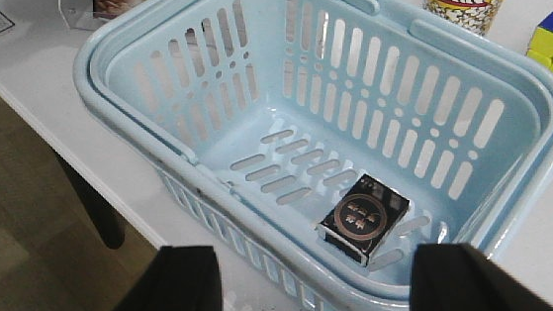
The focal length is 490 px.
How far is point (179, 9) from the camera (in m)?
0.40
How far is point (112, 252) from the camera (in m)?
1.28
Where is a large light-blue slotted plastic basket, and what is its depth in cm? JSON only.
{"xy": [271, 81], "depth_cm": 53.4}
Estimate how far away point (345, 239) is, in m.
0.43
